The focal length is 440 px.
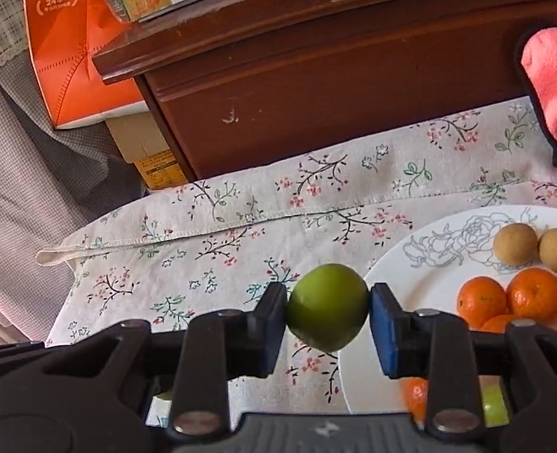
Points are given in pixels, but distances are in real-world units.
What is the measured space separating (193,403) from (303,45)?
0.984 ft

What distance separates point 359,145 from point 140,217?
0.22 meters

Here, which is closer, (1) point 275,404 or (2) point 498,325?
(2) point 498,325

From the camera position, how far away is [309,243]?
0.34m

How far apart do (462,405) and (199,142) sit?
0.36m

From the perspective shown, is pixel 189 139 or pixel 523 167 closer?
pixel 523 167

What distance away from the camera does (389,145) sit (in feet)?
1.09

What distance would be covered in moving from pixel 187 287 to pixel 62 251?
18.3 cm

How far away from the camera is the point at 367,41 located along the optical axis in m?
0.31

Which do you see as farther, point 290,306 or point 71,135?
point 71,135

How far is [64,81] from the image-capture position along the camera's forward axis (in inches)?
18.16

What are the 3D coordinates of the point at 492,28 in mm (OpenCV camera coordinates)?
(161, -150, 282)

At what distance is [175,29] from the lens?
30.1 cm

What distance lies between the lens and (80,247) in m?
0.43

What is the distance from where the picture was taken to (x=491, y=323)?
202 mm

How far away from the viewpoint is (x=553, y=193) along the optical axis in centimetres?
28.9

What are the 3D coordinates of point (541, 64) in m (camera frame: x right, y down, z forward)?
(0.193, -0.117, 0.266)

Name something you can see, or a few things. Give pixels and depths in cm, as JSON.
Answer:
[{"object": "brown wooden cabinet", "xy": [391, 69], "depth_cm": 31.9}]
